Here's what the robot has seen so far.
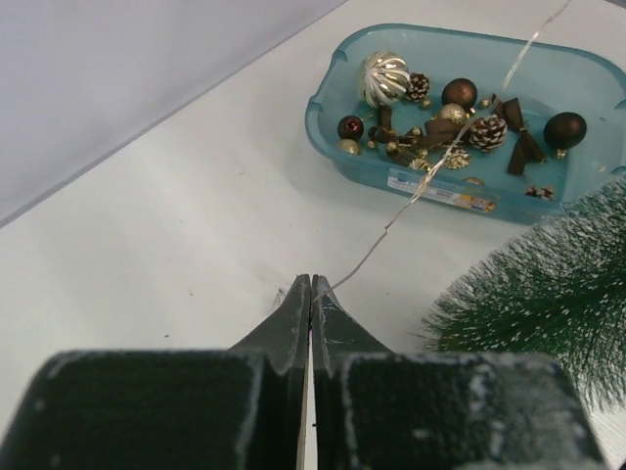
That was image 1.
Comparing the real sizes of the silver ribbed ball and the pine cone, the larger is the silver ribbed ball.
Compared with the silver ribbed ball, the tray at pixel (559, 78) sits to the right in the photo.
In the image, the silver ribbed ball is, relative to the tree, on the left.
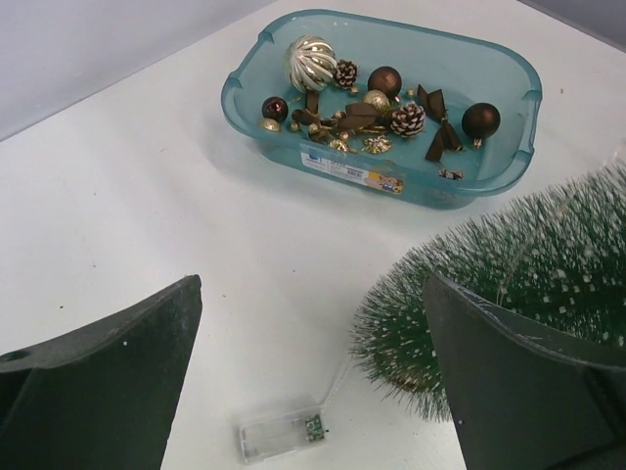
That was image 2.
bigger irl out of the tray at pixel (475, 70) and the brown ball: the tray
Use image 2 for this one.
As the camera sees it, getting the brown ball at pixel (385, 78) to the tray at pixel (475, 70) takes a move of 12.1 cm right, 0.8 cm up and 0.9 cm back.
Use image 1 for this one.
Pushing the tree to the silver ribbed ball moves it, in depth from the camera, farther
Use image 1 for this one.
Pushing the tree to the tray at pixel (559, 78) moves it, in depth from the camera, farther
